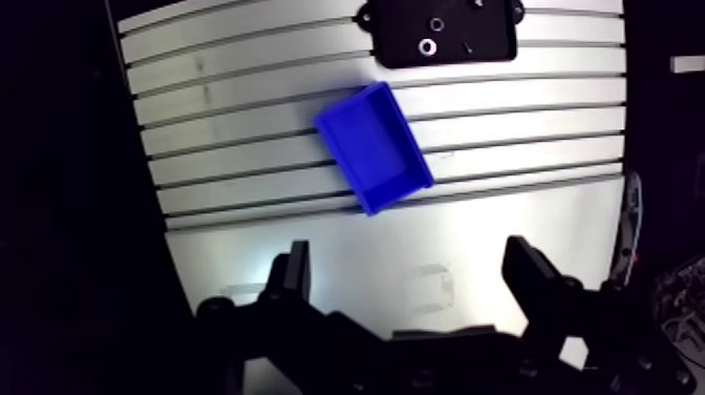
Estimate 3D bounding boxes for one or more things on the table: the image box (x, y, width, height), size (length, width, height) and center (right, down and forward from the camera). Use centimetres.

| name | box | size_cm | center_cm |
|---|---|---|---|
| blue plastic bin | [315, 83, 118, 132] | [15.7, 11.4, 2.9] | [3.1, -6.8, 56.5] |

